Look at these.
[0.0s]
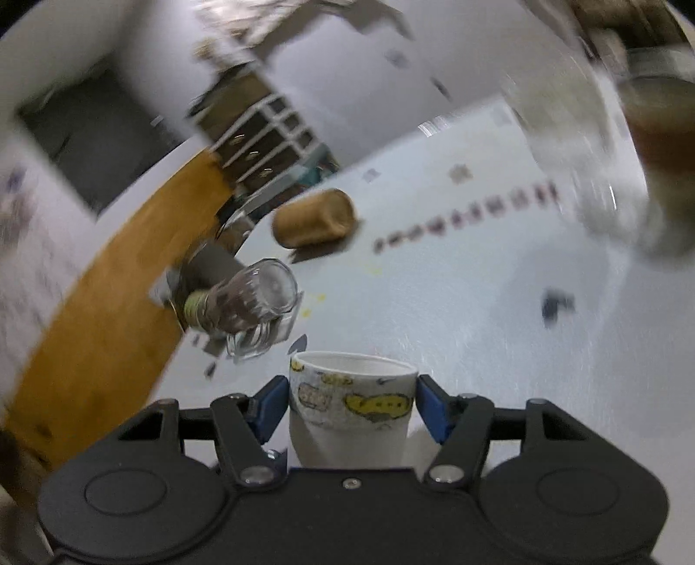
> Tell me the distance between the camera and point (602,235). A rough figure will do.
approximately 191 millimetres
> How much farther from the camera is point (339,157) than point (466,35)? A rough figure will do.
approximately 544 millimetres
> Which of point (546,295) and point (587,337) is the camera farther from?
point (546,295)
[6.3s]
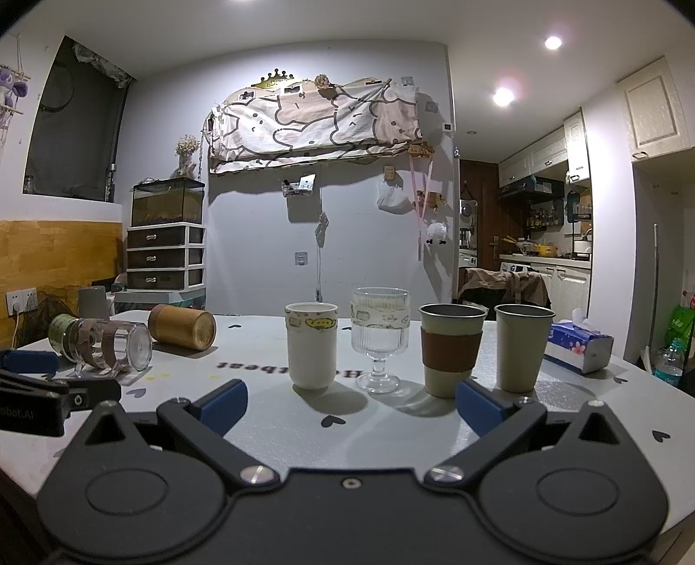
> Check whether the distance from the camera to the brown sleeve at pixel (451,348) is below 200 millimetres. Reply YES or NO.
NO
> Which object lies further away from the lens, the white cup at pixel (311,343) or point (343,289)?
point (343,289)
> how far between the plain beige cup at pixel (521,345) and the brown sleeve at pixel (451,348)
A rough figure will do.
approximately 93 millimetres
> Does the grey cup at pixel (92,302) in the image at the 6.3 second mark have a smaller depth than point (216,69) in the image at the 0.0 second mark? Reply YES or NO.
YES
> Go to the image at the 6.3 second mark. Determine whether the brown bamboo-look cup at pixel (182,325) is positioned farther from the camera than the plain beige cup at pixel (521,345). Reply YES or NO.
YES
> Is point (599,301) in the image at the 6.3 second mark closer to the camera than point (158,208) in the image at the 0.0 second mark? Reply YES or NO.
NO
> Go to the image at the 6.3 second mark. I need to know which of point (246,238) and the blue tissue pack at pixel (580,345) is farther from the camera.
point (246,238)
